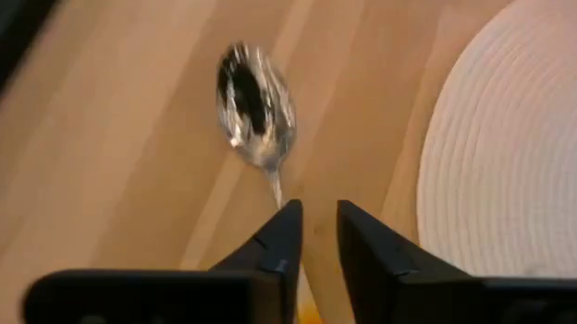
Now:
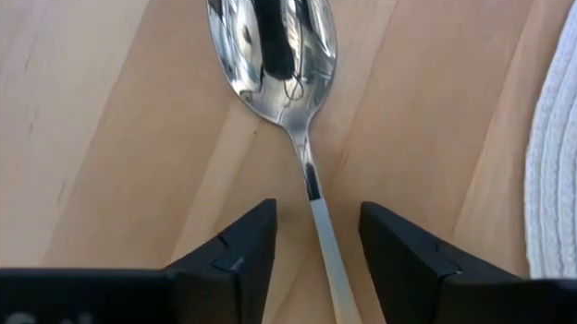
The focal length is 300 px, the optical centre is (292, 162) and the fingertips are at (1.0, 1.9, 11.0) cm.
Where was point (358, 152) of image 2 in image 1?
[310, 185]
